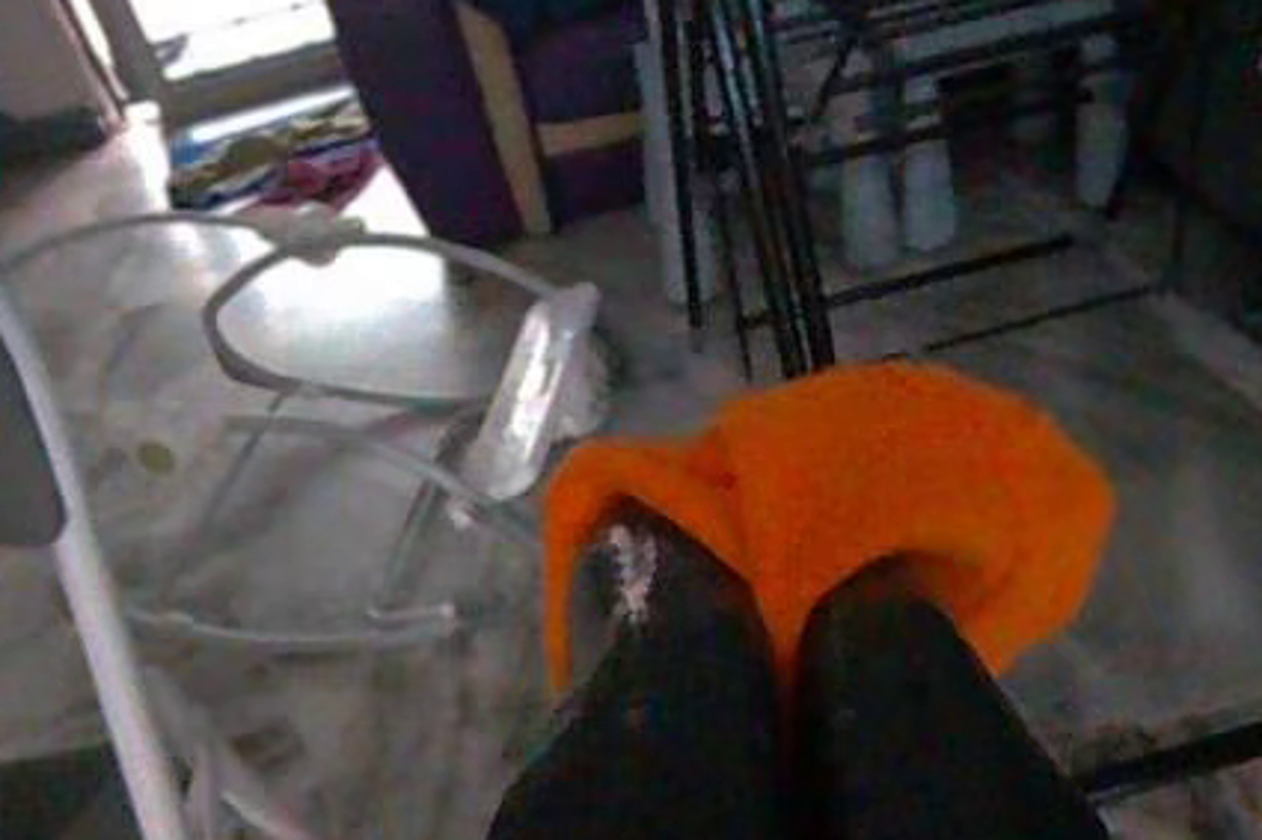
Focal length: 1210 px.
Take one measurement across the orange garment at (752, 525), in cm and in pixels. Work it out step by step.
True span: about 4.6 cm
Endpoints: (543, 535), (1115, 508)
Apparent span = sqrt((1115 - 543)^2 + (535 - 508)^2) = 573 px
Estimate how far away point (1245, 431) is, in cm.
119.6
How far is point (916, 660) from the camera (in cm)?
7.1
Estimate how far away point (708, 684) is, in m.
0.07
